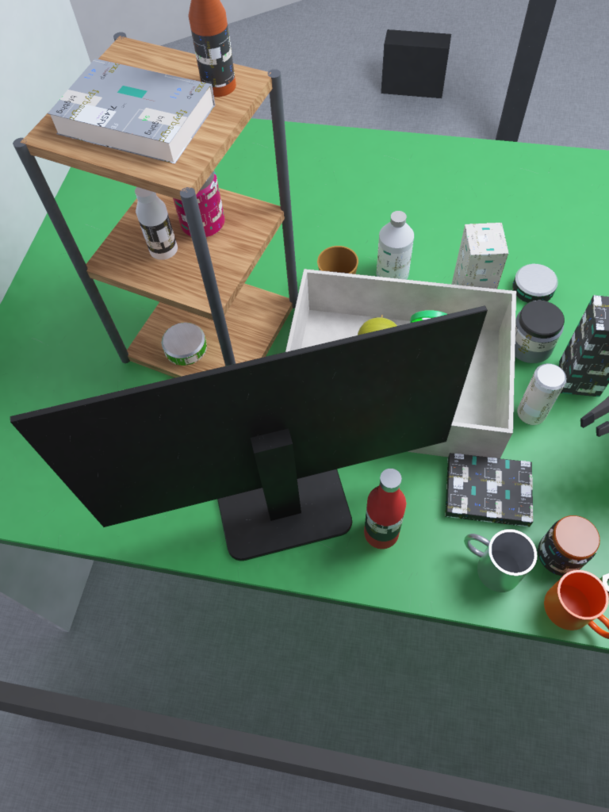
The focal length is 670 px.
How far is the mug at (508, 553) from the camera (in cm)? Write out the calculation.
Physical span ≈ 10.2 cm
Endpoints: (477, 567), (533, 543)
Span in pixels = √((533 - 477)² + (567 - 543)²) = 61 px
Depth = focal length · physical span / span in pixels = 670 · 10.2 / 61 = 112.0 cm
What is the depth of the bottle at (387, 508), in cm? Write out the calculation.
Physical span ≈ 5.7 cm
Endpoints: (366, 506), (404, 510)
Span in pixels = √((404 - 366)² + (510 - 506)²) = 38 px
Depth = focal length · physical span / span in pixels = 670 · 5.7 / 38 = 100.5 cm
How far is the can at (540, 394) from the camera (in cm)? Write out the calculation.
Physical span ≈ 5.1 cm
Endpoints: (527, 387), (554, 401)
Span in pixels = √((554 - 527)² + (401 - 387)²) = 30 px
Depth = focal length · physical span / span in pixels = 670 · 5.1 / 30 = 113.9 cm
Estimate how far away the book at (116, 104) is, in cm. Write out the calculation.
Physical span ≈ 18.5 cm
Endpoints: (66, 92), (200, 126)
Span in pixels = √((200 - 66)² + (126 - 92)²) = 138 px
Depth = focal length · physical span / span in pixels = 670 · 18.5 / 138 = 89.8 cm
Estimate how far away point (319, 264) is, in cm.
134.2
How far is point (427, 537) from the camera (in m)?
1.152
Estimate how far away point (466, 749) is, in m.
1.824
